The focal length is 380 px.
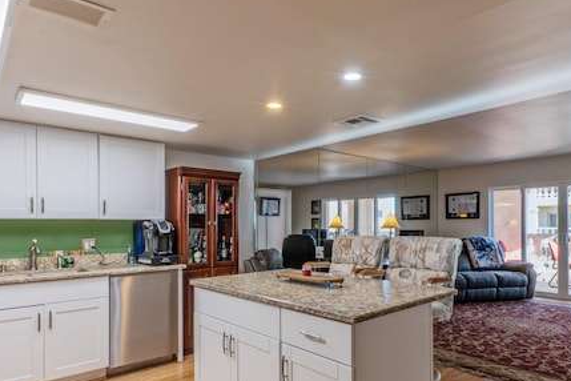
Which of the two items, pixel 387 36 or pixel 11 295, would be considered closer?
pixel 387 36

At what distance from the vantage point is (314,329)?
1788 mm

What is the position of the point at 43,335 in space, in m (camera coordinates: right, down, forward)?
(-1.95, 1.17, 3.01)

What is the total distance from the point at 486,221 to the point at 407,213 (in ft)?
5.12

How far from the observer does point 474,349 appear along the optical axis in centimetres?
367

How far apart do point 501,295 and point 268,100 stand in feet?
16.8

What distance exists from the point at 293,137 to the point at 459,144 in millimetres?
2360

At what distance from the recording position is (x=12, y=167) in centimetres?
339

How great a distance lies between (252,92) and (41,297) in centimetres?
234

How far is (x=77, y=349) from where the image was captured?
3.15 meters

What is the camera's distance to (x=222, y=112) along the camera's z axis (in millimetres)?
3431

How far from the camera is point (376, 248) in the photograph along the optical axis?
3915 millimetres

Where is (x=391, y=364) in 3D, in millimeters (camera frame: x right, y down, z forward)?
(515, 841, 1761)

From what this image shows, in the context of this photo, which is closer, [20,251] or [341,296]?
[341,296]

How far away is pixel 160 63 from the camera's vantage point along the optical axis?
244cm

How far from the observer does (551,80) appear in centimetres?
293

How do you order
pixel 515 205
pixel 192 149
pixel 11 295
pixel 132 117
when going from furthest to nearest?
pixel 515 205, pixel 192 149, pixel 132 117, pixel 11 295

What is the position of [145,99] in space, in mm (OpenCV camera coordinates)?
(-1073, -689, 3035)

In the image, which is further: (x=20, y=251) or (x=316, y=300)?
(x=20, y=251)

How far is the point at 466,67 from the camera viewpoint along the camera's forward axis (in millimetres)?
2580

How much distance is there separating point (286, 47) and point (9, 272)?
3150 millimetres

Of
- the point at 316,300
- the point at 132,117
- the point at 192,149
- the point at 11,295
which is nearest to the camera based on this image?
the point at 316,300

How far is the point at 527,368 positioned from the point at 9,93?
4669 millimetres
